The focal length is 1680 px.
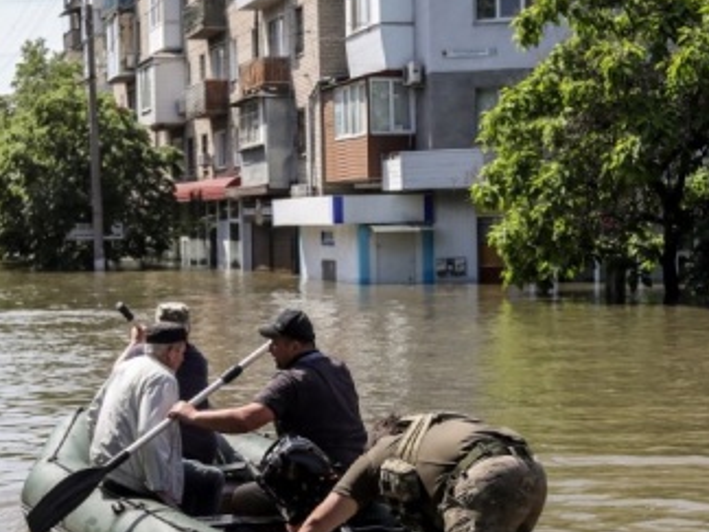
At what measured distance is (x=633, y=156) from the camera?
3136 cm

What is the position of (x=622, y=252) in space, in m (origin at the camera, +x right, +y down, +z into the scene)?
(5.27, -0.26, 32.98)

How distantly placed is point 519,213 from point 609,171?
83.1 inches

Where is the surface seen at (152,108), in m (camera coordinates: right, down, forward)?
(-8.70, -6.76, 72.45)

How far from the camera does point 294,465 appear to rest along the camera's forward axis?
8.07 meters

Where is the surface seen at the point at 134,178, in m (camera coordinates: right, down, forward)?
(-8.24, -3.27, 63.04)

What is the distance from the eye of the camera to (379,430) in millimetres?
7522

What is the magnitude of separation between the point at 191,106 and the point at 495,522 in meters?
58.9

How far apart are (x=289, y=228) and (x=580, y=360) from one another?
116ft

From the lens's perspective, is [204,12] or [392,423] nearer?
[392,423]

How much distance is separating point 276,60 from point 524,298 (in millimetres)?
18932

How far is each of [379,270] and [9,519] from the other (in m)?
34.0

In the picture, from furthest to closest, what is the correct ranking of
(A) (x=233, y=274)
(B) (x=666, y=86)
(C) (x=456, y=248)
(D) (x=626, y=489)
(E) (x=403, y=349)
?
1. (A) (x=233, y=274)
2. (C) (x=456, y=248)
3. (B) (x=666, y=86)
4. (E) (x=403, y=349)
5. (D) (x=626, y=489)

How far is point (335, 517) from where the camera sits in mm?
7445

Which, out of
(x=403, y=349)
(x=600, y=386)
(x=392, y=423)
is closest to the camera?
(x=392, y=423)

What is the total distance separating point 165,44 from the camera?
71.2m

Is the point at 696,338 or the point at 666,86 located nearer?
the point at 696,338

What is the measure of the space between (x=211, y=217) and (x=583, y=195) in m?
33.4

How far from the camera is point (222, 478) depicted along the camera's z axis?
956 centimetres

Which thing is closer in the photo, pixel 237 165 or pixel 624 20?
pixel 624 20

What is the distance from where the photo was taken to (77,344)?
2521 cm

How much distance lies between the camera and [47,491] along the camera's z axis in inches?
386

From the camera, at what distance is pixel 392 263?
44.6 metres
